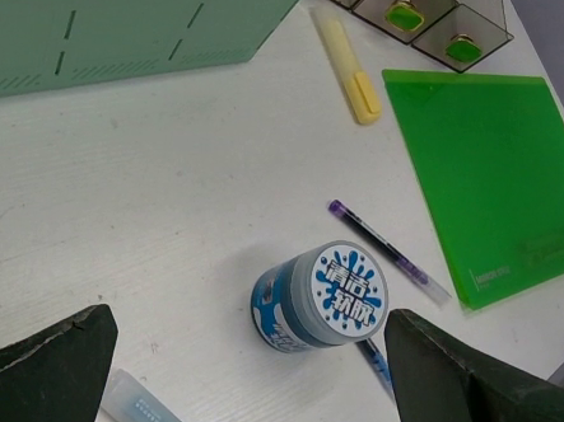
Question: Keeping the purple pen @ (420, 277) visible while masking the blue-white jar, from which side of the image should a card slide in: right or left?
Answer: left

Question: Would pushing the purple pen @ (420, 277) to the right, as seen from the camera, move it toward the blue-white jar?
Answer: no

Question: With image rows numbered from the top starting at zero, is the row number of the purple pen @ (420, 277) larger than that of the blue pen @ (372, 356)?
Answer: no

